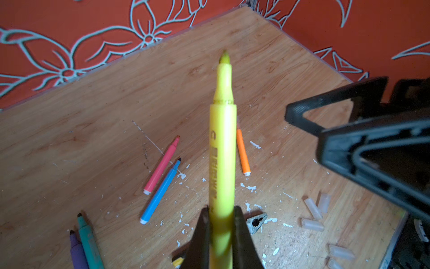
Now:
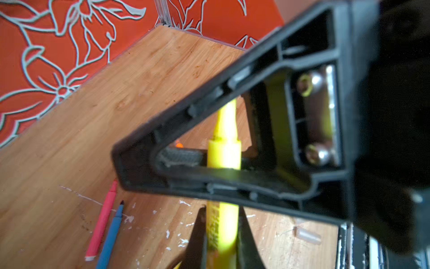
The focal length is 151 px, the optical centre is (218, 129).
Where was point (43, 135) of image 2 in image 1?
[127, 72]
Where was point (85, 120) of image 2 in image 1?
[162, 73]
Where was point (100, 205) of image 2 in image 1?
[161, 153]
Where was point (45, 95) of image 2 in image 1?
[135, 37]
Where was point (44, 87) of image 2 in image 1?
[137, 30]
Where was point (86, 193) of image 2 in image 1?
[152, 137]
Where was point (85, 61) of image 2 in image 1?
[174, 19]
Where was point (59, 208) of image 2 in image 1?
[129, 139]
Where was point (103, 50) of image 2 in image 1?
[191, 13]
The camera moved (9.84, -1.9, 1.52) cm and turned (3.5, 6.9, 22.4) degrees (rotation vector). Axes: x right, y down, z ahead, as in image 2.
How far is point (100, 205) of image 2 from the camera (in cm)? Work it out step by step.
Same point in image 1: (161, 153)
Lens distortion: small
Corrected for the turn = (161, 153) rotated by (-3.5, -6.9, -22.4) degrees = (155, 189)
Parallax in x = 155 - 100 = 55 px
Pixels from centre = 155 - 218 = -63 px
Depth = (focal length * move right - pixels from centre * move ahead) / parallax = (151 * 9.84 - (-63) * 1.52) / 55 = (1485.84 - (-95.76)) / 55 = 1581.6 / 55 = 28.8 cm
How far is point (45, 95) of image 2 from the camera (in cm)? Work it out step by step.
Same point in image 1: (135, 37)
Lens distortion: small, but non-square pixels can throw off triangulation
Depth by eye: about 41.0 cm
